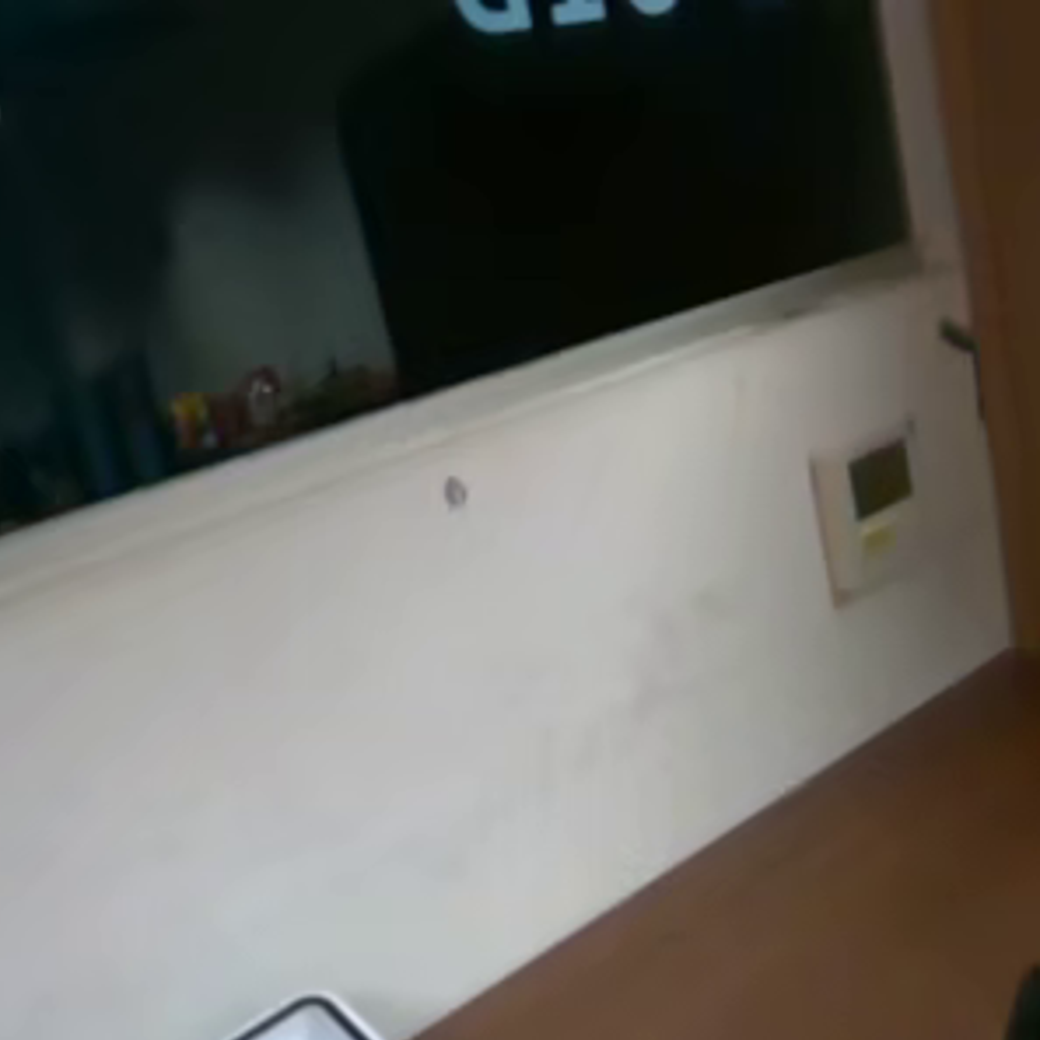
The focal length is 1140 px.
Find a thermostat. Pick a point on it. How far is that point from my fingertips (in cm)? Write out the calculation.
Where the fingertips would meet: pixel (438, 1034), depth ≈ 9.5 cm
Thermostat: pixel (863, 477), depth ≈ 93.6 cm
Ahead = object depth − fingertip depth = 93.6 − 9.5 = 84.1 cm
Right of the fingertips ≈ 34.1 cm
Down from the fingertips ≈ -16.1 cm
Total distance = √(ahead² + right² + down²) = √(84.1² + 34.1² + (-16.1)²) = 92.2 cm
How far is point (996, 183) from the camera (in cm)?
94.8
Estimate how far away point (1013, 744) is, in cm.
90.1
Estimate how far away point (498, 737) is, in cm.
76.8
